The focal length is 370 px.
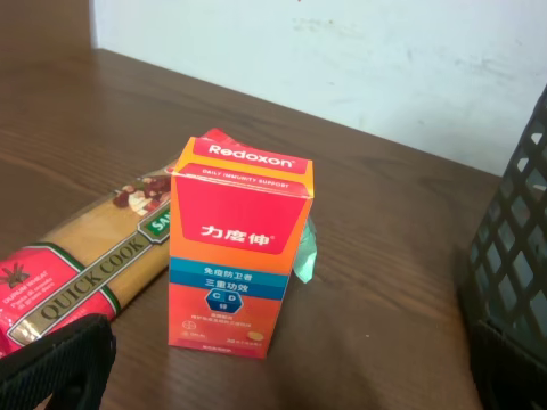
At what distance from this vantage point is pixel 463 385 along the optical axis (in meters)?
0.270

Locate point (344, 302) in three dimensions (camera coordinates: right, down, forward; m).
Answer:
(0.062, 0.084, 0.316)

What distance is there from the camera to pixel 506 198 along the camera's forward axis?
0.278 metres

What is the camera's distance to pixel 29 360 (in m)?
0.070

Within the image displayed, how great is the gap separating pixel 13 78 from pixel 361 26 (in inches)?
19.83

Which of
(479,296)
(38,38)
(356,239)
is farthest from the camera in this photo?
(38,38)

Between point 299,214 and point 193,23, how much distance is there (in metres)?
0.547

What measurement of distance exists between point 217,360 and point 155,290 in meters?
0.077

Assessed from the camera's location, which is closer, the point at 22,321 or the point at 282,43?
the point at 22,321

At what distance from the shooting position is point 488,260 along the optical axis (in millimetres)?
292

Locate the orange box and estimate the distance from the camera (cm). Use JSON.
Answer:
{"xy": [238, 246], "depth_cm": 19.8}

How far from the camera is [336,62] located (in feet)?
1.867

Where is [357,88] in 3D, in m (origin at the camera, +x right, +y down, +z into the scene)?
(0.133, -0.185, 0.579)

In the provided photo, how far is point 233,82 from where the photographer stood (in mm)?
646

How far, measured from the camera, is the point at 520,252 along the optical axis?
0.249 meters

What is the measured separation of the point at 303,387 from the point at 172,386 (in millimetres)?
86

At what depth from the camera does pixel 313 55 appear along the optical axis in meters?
0.576

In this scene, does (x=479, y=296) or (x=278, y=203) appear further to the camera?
(x=479, y=296)
